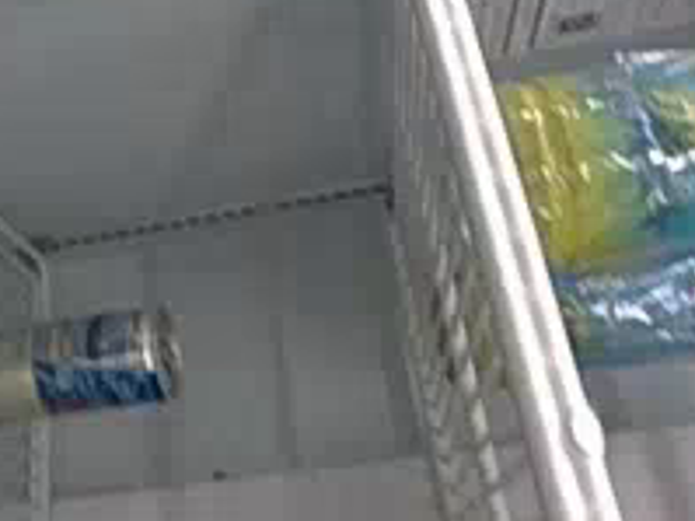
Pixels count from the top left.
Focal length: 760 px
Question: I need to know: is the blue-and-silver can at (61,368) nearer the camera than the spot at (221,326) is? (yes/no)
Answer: Yes.

